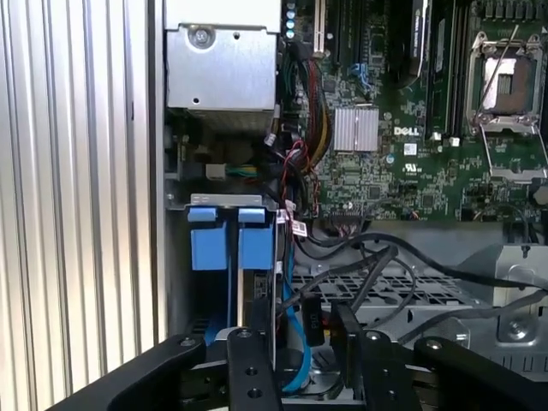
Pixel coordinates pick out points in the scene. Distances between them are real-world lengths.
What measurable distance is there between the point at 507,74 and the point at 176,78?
13.26 inches

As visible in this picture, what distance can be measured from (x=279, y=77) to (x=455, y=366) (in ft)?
0.90

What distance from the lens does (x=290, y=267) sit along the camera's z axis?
0.28m

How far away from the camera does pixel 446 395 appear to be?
0.337 feet

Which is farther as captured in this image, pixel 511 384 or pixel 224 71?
pixel 224 71

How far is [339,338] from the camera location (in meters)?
0.13

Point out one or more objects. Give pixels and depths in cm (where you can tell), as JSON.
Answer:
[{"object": "black plug", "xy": [312, 321], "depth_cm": 16.3}, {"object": "motherboard", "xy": [385, 163], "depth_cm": 34.6}, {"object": "thin blue wire", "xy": [305, 358]}]

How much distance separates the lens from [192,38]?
19.1 cm

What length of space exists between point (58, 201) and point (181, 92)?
0.806 feet

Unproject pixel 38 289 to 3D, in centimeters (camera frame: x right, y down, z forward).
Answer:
(-25.5, 8.6, 36.3)

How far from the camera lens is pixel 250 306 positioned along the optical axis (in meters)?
0.22

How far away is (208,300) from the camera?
0.33 meters

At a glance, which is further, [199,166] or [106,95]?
[106,95]

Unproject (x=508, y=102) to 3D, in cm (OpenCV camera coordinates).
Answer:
(24.2, -11.1, 34.5)

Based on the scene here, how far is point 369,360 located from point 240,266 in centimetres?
12.8

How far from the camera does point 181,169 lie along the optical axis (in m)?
0.22

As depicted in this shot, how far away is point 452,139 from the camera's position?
0.33 metres

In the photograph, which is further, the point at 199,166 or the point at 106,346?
the point at 106,346
